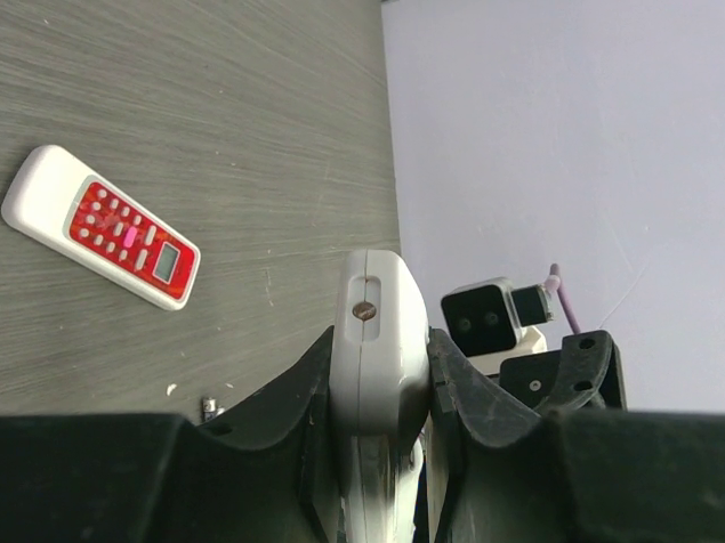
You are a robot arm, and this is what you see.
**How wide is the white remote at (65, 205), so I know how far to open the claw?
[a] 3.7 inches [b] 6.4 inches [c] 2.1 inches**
[c] 2.1 inches

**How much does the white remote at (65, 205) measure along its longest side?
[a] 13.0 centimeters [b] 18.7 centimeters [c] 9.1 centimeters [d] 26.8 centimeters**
[a] 13.0 centimeters

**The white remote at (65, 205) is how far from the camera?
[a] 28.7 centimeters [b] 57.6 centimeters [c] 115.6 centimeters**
[a] 28.7 centimeters

